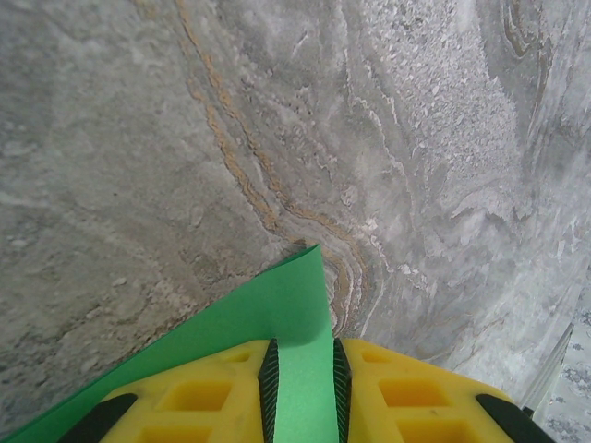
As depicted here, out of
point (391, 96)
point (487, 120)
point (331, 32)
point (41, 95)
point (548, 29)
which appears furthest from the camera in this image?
point (548, 29)

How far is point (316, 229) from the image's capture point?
0.308 feet

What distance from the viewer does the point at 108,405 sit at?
2.30 inches

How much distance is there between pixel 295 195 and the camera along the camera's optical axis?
86mm

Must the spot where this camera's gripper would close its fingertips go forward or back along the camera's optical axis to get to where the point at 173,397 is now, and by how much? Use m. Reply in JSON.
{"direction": "back", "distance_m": 0.030}

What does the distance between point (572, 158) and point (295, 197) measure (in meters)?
0.285

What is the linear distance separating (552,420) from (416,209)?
76.6cm

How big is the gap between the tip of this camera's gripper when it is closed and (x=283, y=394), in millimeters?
18

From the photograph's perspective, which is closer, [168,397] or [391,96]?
[168,397]

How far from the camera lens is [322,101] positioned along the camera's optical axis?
0.275ft

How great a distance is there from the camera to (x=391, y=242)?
122 millimetres

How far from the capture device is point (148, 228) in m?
0.064

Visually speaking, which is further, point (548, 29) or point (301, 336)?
point (548, 29)

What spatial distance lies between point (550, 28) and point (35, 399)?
0.231 metres

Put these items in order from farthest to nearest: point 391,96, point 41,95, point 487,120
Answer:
point 487,120, point 391,96, point 41,95

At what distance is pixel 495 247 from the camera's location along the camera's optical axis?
0.656 ft

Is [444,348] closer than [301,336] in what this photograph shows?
No

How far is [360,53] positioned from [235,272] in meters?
0.060

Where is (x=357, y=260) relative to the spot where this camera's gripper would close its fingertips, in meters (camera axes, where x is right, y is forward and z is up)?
(0.016, 0.018, 0.023)

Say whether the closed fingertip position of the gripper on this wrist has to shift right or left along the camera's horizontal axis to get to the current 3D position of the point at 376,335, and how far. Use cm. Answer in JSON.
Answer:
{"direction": "right", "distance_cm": 2.7}

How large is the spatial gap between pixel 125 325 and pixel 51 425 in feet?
0.063

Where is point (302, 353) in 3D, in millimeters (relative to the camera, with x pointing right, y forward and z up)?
(1, 103, -37)

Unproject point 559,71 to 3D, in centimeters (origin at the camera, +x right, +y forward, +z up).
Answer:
(14.2, 19.6, 8.3)

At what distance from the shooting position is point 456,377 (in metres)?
0.068

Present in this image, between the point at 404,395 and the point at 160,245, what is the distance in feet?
0.178

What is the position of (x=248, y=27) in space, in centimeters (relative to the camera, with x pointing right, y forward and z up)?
(-0.9, 6.6, 3.6)

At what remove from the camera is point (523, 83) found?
16.5cm
